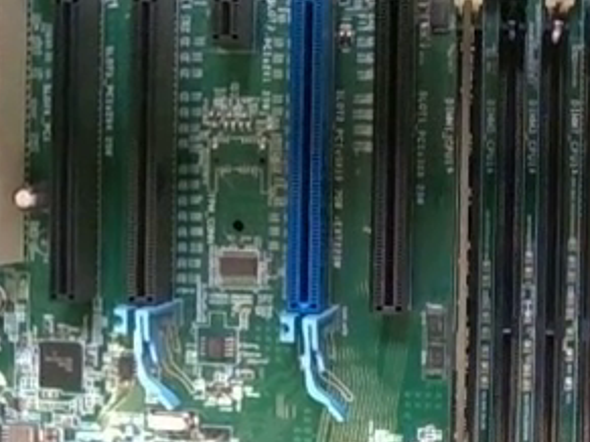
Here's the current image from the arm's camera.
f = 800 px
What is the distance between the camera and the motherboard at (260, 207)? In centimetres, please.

Roughly 20.6 centimetres from the viewpoint.

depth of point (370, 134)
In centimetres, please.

Close to 19.8 centimetres.

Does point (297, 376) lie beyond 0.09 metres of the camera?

Yes.

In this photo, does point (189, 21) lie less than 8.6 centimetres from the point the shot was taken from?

No.

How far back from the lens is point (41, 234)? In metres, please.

The camera is 0.219 metres from point (41, 234).

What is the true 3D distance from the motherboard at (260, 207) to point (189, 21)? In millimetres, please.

The distance is about 51 millimetres.

